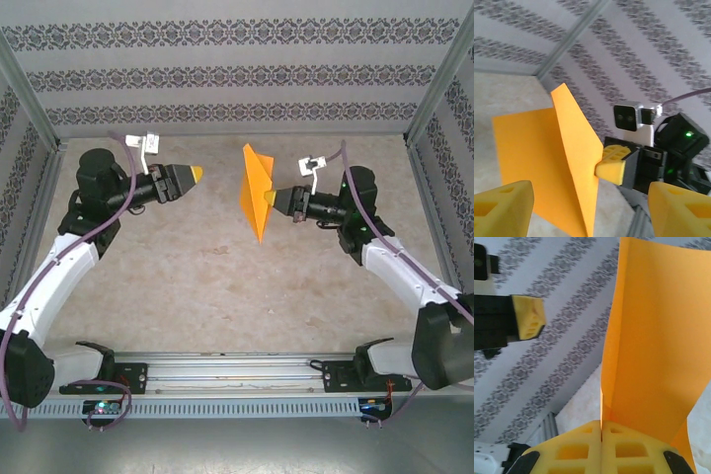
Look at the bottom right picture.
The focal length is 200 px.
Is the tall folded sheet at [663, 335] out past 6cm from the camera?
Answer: Yes.
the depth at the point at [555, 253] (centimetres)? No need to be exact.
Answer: The camera is 69cm from the point at [555, 253].
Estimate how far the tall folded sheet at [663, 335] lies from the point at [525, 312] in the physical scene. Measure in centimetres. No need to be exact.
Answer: The distance is about 18cm.
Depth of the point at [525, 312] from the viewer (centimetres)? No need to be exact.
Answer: Maybe 23cm.
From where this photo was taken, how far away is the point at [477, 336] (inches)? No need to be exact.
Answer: Its depth is about 9in.
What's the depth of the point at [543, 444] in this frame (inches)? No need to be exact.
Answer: Somewhere near 3in.
